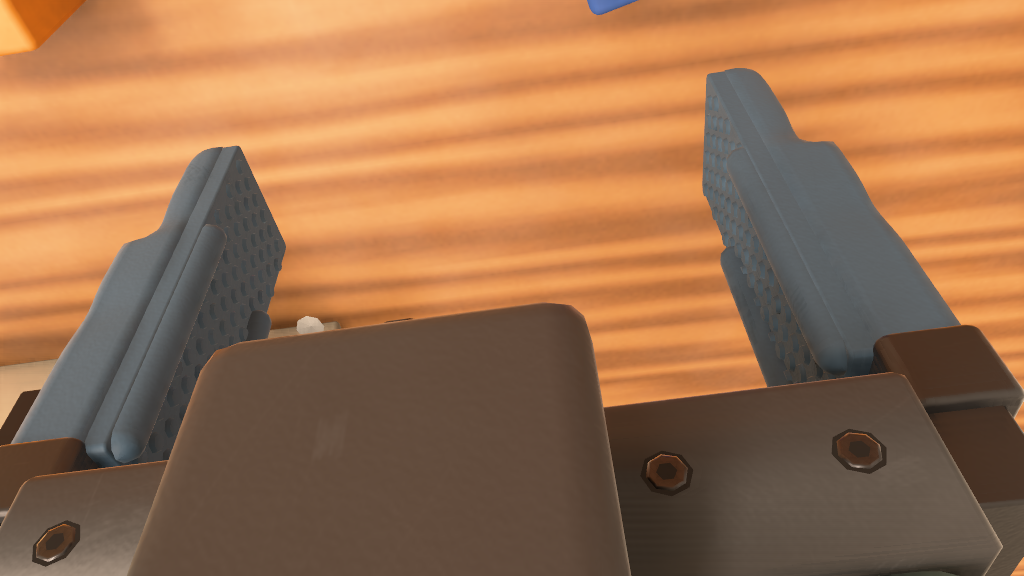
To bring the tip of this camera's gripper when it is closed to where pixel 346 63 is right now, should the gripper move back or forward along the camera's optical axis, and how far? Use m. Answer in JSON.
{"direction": "forward", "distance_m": 0.126}

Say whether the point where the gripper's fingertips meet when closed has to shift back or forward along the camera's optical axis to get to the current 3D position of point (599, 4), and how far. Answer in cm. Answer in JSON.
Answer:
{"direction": "forward", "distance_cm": 6.6}

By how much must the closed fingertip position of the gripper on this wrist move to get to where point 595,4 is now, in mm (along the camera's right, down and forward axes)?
(32, -61, 66)

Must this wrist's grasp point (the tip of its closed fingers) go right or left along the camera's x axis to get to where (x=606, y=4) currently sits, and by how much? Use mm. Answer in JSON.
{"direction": "right", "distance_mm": 36}

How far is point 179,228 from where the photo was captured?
12.9 cm

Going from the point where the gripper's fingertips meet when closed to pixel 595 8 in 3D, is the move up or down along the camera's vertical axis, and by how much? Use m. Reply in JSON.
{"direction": "up", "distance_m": 0.060}

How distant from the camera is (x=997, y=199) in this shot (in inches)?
13.40

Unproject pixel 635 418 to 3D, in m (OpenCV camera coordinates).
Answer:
(0.013, 0.013, 0.074)

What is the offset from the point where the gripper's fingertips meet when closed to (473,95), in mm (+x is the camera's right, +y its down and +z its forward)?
(-9, -52, 137)

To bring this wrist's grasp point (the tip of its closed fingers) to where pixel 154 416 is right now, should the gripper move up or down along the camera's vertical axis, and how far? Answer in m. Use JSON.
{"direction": "down", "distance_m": 0.044}

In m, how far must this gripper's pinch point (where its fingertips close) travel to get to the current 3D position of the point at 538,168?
0.165

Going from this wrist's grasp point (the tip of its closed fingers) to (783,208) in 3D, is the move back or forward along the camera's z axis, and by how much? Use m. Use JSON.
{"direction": "back", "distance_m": 0.046}

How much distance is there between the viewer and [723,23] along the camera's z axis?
0.277 m

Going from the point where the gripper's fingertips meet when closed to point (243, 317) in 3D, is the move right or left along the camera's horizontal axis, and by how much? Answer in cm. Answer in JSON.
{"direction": "left", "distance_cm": 4.5}

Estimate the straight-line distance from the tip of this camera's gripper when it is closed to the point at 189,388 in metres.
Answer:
0.073

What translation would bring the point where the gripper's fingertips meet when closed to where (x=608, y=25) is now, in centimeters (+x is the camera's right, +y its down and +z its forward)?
(4.4, -7.3, 12.0)

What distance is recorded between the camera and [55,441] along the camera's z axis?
0.309ft
